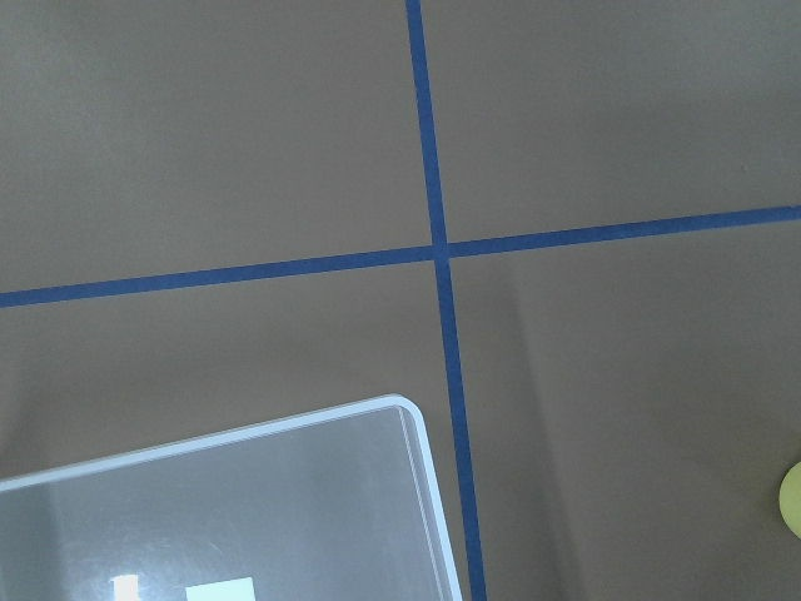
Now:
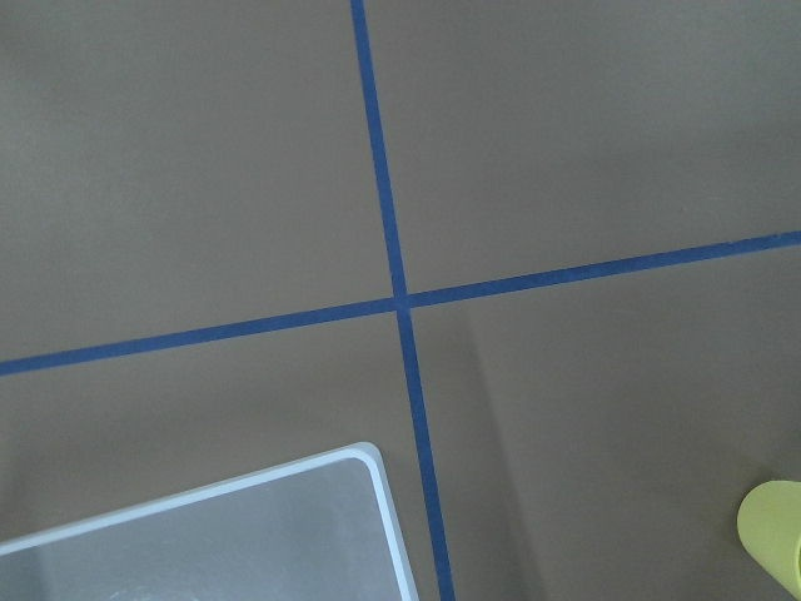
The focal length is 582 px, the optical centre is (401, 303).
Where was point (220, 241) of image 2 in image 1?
[251, 175]
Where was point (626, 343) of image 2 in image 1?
[674, 306]
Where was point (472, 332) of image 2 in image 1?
[514, 286]
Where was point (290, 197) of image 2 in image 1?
[328, 132]
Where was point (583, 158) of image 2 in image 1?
[642, 107]
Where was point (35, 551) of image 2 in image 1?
[46, 488]
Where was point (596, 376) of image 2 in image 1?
[641, 338]
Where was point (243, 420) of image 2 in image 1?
[269, 365]
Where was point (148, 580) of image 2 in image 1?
[164, 524]
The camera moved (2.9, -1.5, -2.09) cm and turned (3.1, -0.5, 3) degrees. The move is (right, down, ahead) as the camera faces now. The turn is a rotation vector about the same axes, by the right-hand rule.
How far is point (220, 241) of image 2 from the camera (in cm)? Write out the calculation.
In image 1: (251, 175)
Lens distortion: small
Without the rotation = (251, 175) rotated by (-3.1, 0.5, -3) degrees = (252, 216)
Shift in x = 252 - 220 = 32 px
Pixels from centre = 252 - 401 = -149 px
Depth = (focal length · move right - pixels from centre · move ahead) / shift = (582 · 2.9 - (-149) · (-2.09)) / 32 = (1687.8 - 311.41) / 32 = 1376.39 / 32 = 43.0 cm
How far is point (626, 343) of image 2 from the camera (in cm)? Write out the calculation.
In image 1: (674, 306)
Lens distortion: small
Without the rotation = (674, 306) rotated by (-3.1, 0.5, -3) degrees = (681, 323)
Shift in x = 681 - 626 = 55 px
Pixels from centre = 681 - 401 = 280 px
Depth = (focal length · move right - pixels from centre · move ahead) / shift = (582 · 2.9 - 280 · (-2.09)) / 55 = (1687.8 - (-585.2)) / 55 = 2273 / 55 = 41.3 cm
